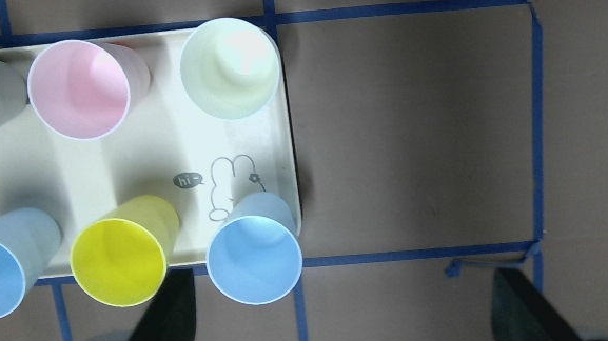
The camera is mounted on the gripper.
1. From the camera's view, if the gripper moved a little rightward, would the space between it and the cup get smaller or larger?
larger
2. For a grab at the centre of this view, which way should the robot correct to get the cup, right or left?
left
